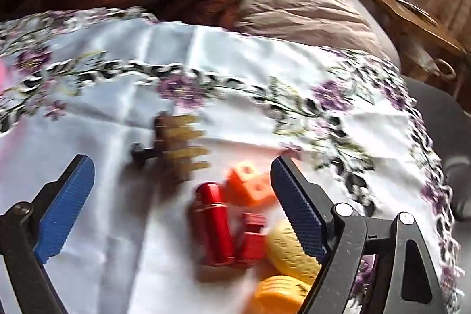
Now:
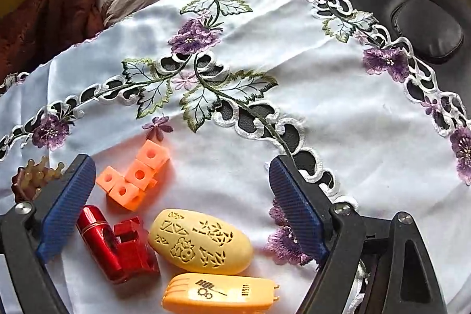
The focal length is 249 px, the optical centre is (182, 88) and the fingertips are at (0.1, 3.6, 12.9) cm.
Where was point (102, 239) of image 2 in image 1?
[225, 220]
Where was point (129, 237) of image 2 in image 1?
[255, 229]
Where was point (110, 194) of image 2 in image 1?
[244, 185]
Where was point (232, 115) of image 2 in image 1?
[342, 173]
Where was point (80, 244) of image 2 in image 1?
[180, 214]
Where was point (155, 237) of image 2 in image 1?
[274, 238]
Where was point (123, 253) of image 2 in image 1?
[250, 241]
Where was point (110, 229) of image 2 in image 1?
[230, 215]
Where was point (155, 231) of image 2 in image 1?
[275, 233]
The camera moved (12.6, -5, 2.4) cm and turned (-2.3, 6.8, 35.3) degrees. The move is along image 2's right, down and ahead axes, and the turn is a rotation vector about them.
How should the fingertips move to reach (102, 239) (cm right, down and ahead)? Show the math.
Same point in image 1: (225, 220)
Lens distortion: too large to triangulate
Estimated depth ~ 15.6 cm
Right of the camera ~ -6.1 cm
Down from the camera ~ 11.5 cm
From the fingertips = (right, down, depth) - fingertips = (-6.1, 11.5, 15.6) - (0.1, 3.6, 12.9) = (-6.2, 7.9, 2.7) cm
Is that point where the fingertips would close? no
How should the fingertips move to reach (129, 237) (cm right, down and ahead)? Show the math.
Same point in image 1: (255, 229)
Lens distortion: too large to triangulate
Estimated depth ~ 15.0 cm
Right of the camera ~ -3.7 cm
Down from the camera ~ 10.5 cm
From the fingertips = (right, down, depth) - fingertips = (-3.7, 10.5, 15.0) - (0.1, 3.6, 12.9) = (-3.8, 6.9, 2.1) cm
Is that point where the fingertips would close? no
